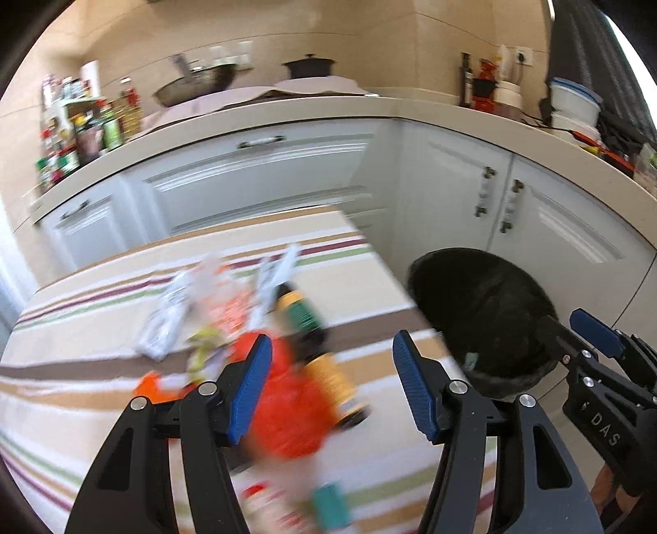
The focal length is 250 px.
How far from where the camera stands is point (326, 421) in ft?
0.439

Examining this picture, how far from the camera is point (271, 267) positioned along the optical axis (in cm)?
25.6

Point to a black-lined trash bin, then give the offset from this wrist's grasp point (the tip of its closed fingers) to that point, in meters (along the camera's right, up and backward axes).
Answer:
[484, 316], offset (0.300, -0.044, -0.295)

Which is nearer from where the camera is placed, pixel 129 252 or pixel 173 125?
pixel 129 252

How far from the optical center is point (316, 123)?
577 millimetres

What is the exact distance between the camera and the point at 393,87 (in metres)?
0.739

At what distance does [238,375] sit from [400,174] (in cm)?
80.2

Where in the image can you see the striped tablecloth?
[82, 320]

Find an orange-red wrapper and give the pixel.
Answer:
[288, 415]

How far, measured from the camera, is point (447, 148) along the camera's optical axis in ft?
1.714

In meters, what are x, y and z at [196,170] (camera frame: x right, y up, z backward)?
(-0.351, 0.273, -0.543)

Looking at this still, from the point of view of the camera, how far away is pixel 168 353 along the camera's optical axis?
19.3 cm

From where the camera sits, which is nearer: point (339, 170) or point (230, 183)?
point (230, 183)

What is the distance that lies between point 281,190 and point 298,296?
1.757 feet

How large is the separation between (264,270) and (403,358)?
0.599 feet

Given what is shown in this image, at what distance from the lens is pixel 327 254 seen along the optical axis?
302 millimetres

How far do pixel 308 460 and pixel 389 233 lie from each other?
858 mm

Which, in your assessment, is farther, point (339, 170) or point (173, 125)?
point (339, 170)

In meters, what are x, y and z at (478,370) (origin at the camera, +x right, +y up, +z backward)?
(0.281, -0.182, -0.398)

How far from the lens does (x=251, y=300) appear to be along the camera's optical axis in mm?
230
